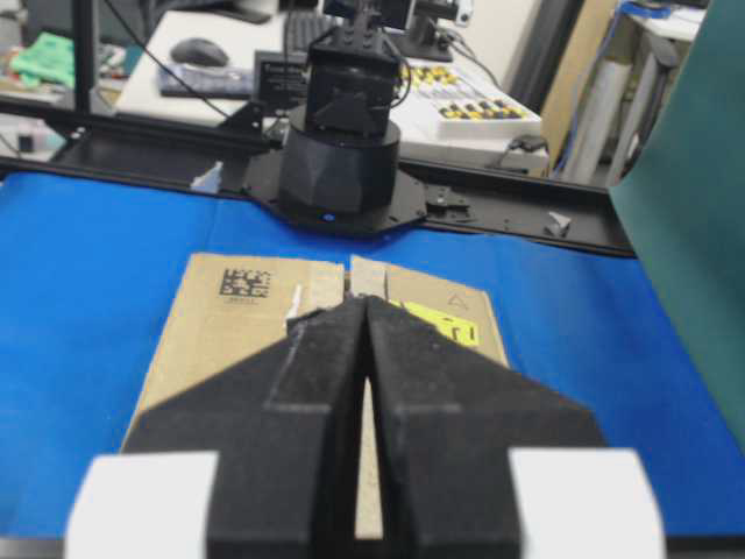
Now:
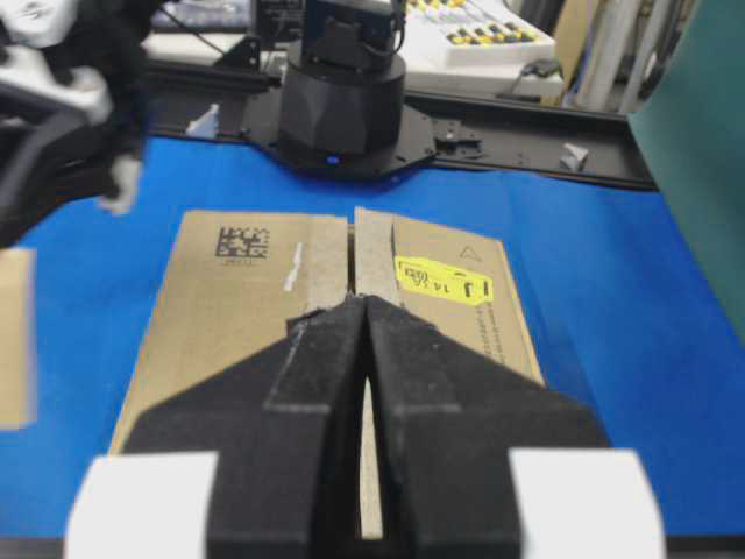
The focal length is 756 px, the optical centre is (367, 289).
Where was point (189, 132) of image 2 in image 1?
[193, 187]
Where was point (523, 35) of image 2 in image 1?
[511, 112]
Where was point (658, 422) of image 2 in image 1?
hidden
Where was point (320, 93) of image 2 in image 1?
[320, 155]
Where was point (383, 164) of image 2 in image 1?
[376, 223]
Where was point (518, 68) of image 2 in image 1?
[506, 142]
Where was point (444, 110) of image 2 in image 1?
[435, 176]
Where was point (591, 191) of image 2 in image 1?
[573, 256]
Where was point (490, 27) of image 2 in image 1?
[480, 103]
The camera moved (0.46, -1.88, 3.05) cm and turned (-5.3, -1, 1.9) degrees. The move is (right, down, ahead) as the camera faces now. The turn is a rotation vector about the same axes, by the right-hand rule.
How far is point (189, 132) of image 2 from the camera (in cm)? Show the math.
In image 1: (193, 187)
Lens distortion: small
Without the rotation = (193, 187) rotated by (5.3, 1, -1.9) degrees = (200, 121)
Disparity in x = 200 - 189 = 11 px
Pixels from centre = 200 - 367 = -167 px
Depth = (focal length * move right - pixels from centre * move ahead) / disparity = (756 * 0.46 - (-167) * 3.05) / 11 = (347.76 - (-509.35)) / 11 = 857.11 / 11 = 77.9 cm
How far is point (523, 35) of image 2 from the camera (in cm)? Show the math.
In image 1: (511, 112)
Lens distortion: small
Without the rotation = (511, 112) rotated by (5.3, 1, -1.9) degrees = (521, 31)
Disparity in y = 31 - 35 = -4 px, too small to triangulate
Estimated depth ~ 125.1 cm
